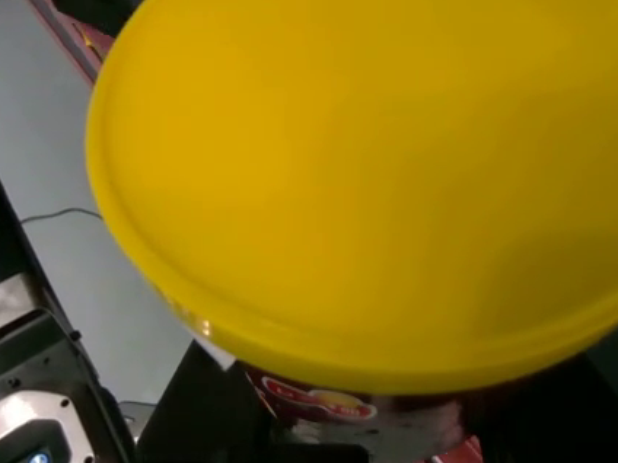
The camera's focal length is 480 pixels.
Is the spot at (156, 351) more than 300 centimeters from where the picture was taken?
Nope.
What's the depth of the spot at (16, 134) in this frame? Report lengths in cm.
166.7 centimeters.
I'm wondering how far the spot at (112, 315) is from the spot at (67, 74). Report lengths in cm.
95.3 centimeters.
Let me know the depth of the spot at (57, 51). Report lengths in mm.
1826 millimeters.
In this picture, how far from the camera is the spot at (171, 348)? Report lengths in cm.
125.0 centimeters.
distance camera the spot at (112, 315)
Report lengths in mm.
1331 millimeters.
